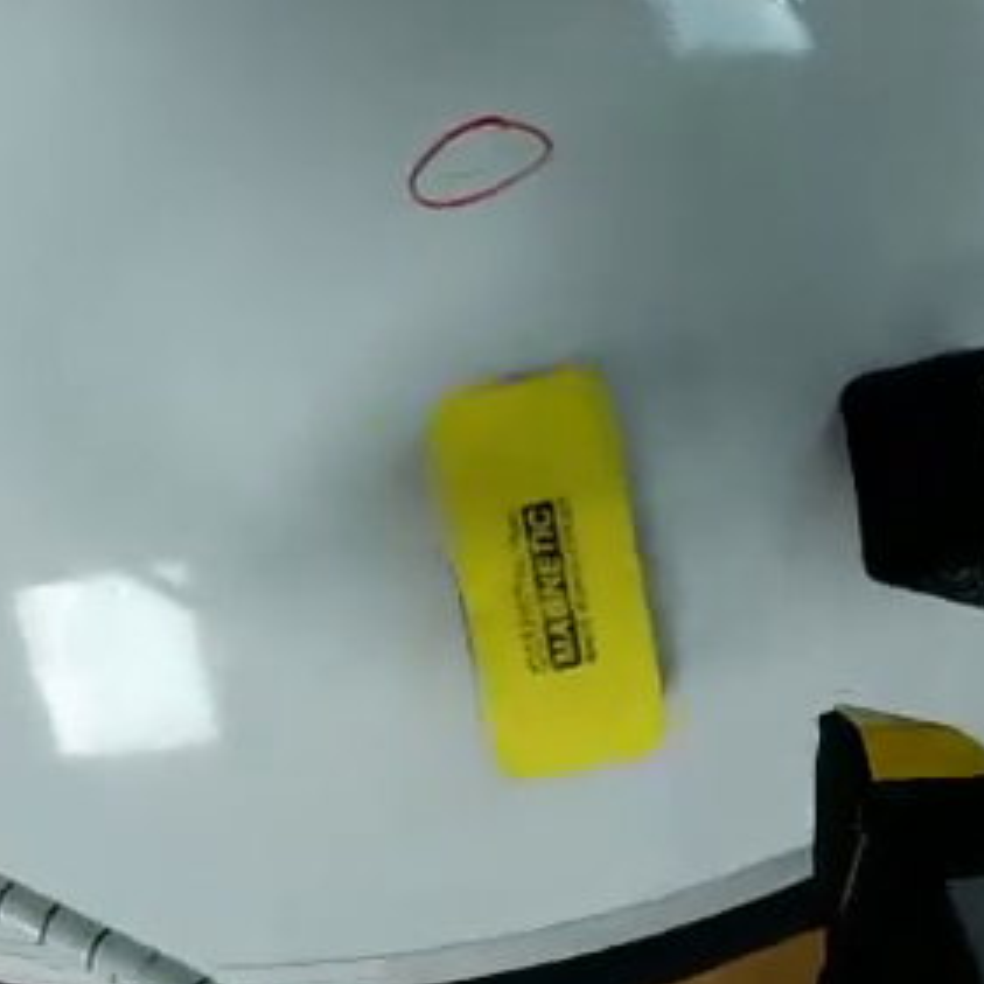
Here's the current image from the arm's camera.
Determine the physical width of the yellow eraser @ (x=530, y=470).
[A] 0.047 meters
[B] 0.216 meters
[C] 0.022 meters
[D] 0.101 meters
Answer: [A]
